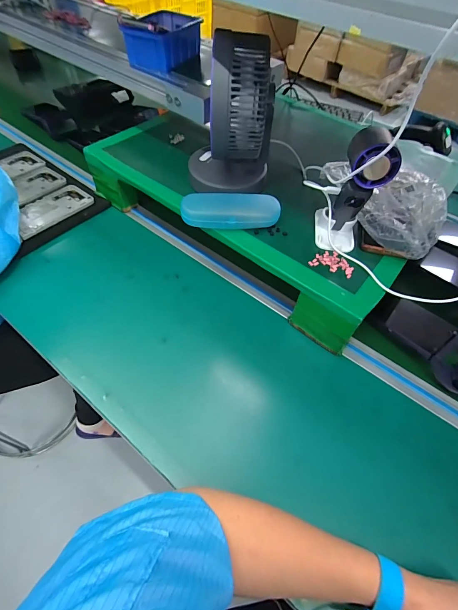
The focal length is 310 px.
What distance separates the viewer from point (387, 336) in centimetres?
50.5

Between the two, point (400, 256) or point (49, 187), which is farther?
point (49, 187)

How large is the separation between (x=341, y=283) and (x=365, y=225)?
104 mm

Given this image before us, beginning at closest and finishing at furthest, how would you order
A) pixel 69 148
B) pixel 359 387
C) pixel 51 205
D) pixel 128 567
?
pixel 128 567, pixel 359 387, pixel 51 205, pixel 69 148

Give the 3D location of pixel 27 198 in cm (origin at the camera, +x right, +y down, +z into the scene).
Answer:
(-41.7, -22.1, 64.4)

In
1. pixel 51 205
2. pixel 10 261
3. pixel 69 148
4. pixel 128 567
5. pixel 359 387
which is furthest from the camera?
pixel 69 148

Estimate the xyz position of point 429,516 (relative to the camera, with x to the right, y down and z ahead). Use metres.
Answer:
(0.242, 0.255, 0.375)

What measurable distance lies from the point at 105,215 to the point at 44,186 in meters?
0.158

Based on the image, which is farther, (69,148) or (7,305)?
(69,148)

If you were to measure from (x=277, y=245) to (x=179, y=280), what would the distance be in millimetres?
191

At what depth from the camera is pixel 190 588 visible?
206mm

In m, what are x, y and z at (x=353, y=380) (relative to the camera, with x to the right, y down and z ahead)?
(0.187, 0.113, 0.467)

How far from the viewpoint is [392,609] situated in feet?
0.935

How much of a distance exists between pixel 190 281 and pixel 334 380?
0.966ft

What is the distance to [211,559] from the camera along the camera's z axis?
0.255m

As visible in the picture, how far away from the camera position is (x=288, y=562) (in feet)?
0.968

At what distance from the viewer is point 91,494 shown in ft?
3.221

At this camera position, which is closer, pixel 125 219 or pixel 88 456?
pixel 125 219

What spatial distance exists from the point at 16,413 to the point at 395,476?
116.5 cm

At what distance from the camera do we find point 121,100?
0.981 meters

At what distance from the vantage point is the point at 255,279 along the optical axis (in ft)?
1.865

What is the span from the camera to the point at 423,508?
380 mm

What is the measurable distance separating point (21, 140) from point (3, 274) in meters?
0.465
